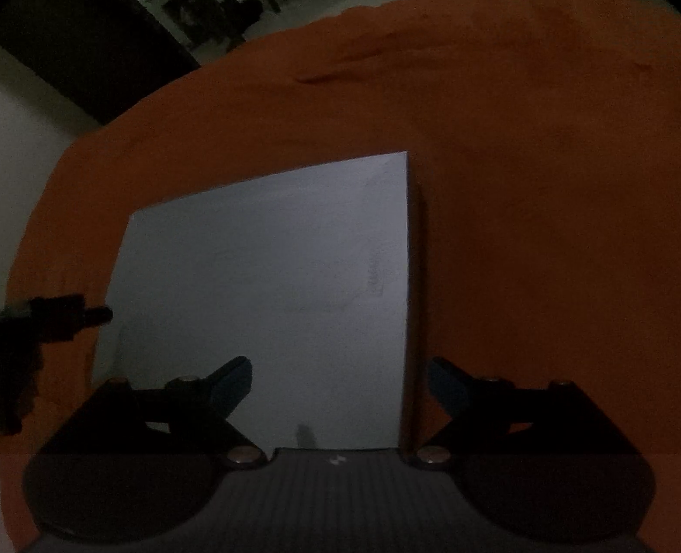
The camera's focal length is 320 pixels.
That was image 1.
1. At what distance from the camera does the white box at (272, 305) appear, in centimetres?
21.9 centimeters
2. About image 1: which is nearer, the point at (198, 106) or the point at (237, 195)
the point at (237, 195)
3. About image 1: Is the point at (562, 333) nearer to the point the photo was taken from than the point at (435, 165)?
yes
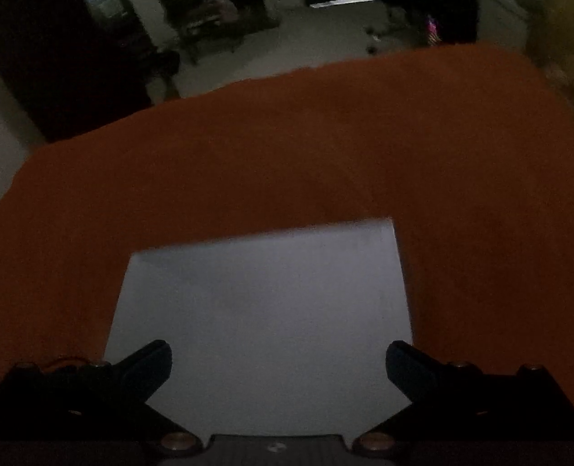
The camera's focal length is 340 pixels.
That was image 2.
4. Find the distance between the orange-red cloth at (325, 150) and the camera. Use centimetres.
72.3 centimeters
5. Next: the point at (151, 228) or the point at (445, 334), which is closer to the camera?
the point at (445, 334)
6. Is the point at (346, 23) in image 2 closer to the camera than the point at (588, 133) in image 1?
no
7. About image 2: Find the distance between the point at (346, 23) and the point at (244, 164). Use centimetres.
229.6 centimeters
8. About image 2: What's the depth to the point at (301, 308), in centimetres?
35.5 centimeters
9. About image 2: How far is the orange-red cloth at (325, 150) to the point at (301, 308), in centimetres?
45.7 centimeters
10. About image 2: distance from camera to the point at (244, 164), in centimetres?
75.8 centimeters
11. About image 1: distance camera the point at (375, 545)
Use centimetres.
3.2 centimeters
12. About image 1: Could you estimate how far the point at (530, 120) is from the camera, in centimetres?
22.4 centimeters
